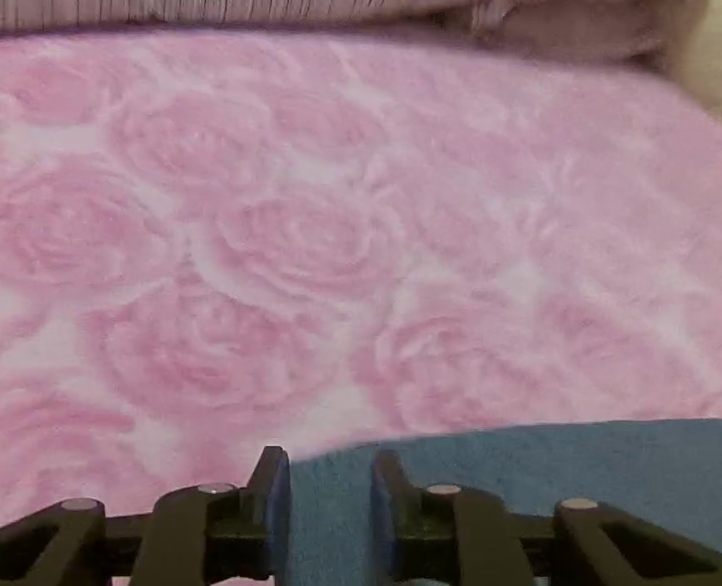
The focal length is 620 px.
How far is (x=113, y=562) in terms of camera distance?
0.083 meters

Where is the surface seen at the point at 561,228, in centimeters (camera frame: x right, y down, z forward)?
(14.7, -4.8, 43.6)

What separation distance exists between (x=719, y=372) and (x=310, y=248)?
26.6cm

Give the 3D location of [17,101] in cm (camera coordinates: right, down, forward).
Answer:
(-25.3, -14.4, 39.3)

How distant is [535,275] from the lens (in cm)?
38.0

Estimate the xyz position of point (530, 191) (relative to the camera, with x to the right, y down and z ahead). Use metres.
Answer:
(0.132, -0.080, 0.466)

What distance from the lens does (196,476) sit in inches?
8.58

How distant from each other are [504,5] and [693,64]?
0.382 m

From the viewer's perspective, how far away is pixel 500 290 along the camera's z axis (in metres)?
0.359

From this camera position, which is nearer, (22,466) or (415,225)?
(22,466)

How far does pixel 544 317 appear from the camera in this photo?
13.71 inches

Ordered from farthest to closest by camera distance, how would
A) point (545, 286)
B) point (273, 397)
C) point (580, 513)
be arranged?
point (545, 286)
point (273, 397)
point (580, 513)

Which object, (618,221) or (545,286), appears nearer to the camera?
(545,286)

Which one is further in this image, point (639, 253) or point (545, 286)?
point (639, 253)

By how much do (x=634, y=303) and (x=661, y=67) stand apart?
2.385 feet

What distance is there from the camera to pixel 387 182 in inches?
16.53

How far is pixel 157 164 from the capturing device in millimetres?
372

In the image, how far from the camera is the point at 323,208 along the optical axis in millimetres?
378

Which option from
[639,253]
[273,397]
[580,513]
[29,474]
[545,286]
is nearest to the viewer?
[580,513]

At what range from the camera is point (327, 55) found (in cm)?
58.0

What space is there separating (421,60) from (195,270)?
0.432 meters

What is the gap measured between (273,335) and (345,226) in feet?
0.350

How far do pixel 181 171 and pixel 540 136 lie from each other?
13.73 inches
